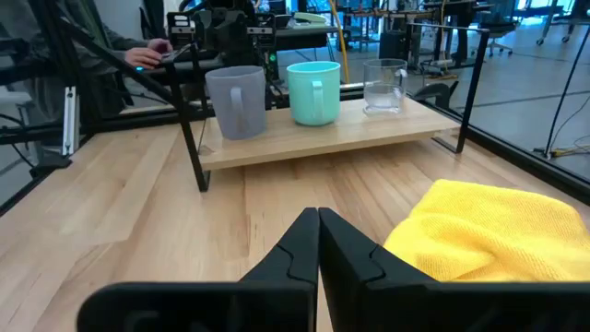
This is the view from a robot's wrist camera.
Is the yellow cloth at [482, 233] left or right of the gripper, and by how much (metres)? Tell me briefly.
About 0.149 m to the right.
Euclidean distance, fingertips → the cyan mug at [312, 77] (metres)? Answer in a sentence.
I estimate 0.363 m.
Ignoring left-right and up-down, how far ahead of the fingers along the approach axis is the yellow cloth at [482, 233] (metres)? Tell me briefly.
Something like 0.118 m.
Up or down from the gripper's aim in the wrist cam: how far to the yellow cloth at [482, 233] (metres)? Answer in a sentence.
Shift 0.083 m down to line up.
